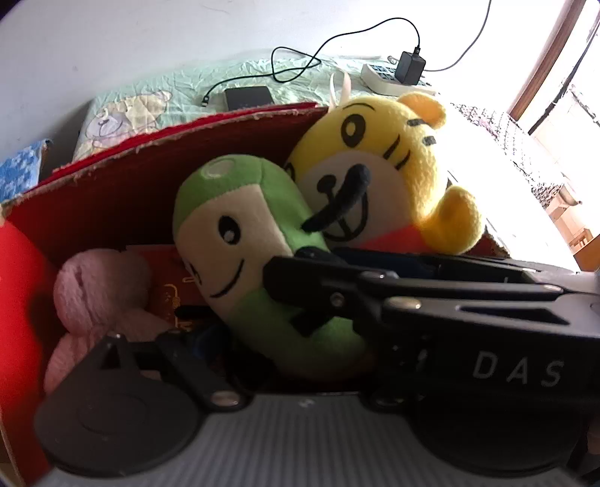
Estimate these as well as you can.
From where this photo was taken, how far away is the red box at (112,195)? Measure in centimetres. 14.5
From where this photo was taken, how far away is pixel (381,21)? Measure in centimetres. 49.1
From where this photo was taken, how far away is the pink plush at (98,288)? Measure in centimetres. 11.5
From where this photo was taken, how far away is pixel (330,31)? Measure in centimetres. 48.7
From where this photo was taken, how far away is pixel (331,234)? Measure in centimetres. 15.4
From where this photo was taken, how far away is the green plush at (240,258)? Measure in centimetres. 11.2
